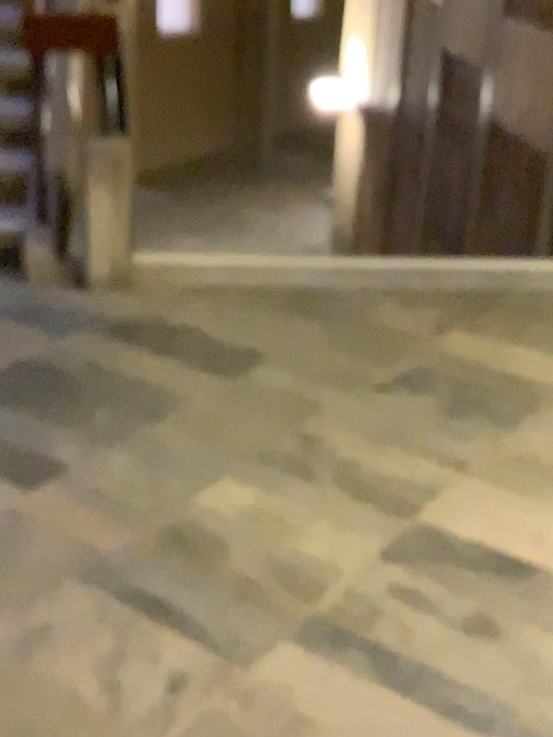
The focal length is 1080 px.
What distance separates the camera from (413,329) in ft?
11.9

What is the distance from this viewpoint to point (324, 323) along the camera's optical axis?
11.9 ft

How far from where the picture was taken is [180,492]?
2577mm

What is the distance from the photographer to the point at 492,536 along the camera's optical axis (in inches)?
97.6

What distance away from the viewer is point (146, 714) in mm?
1891

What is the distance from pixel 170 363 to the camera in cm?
327

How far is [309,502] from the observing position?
2.57m

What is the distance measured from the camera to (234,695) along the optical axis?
1950 millimetres

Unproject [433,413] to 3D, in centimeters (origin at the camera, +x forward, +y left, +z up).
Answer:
(303, -43, -12)

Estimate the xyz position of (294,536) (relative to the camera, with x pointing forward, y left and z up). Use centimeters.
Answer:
(244, -4, -38)

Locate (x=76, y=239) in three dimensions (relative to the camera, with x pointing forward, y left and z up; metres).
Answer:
(3.73, 0.70, 0.45)

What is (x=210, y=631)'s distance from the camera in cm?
211
